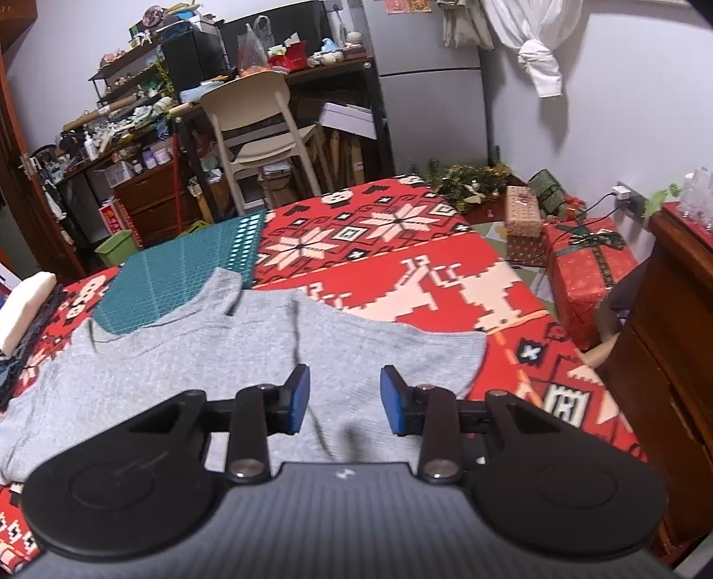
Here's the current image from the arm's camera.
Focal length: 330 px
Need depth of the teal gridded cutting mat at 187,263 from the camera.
approx. 18.0 in
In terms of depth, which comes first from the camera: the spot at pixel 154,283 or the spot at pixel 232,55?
the spot at pixel 154,283
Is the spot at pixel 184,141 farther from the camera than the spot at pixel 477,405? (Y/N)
Y
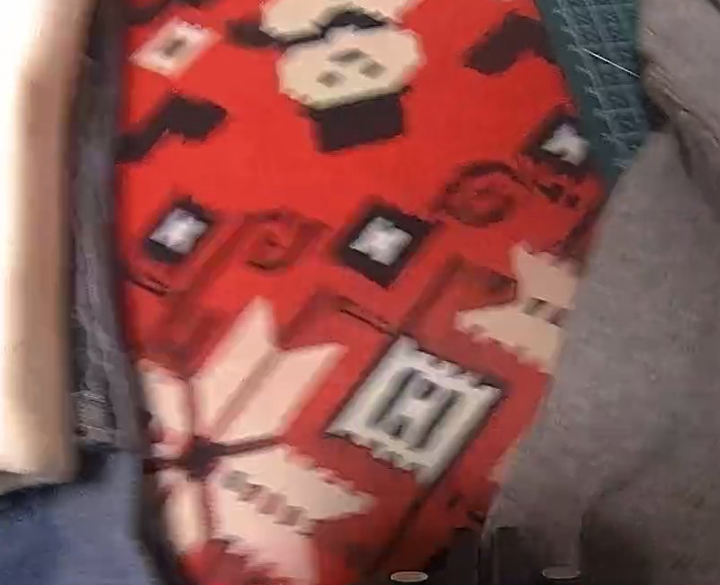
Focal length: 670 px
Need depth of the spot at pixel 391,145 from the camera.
approx. 8.5 in
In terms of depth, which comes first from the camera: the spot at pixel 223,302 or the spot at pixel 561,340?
the spot at pixel 561,340
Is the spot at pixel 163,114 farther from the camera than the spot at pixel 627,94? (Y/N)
Y
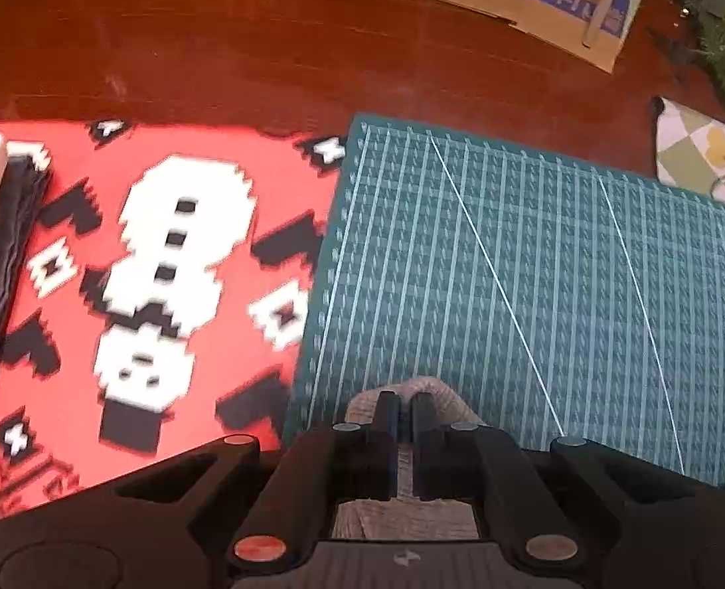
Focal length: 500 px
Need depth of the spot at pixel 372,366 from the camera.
approx. 8.2 in
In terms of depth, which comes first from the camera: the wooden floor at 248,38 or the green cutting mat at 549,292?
the green cutting mat
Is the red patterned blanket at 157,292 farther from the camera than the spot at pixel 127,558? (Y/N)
Y
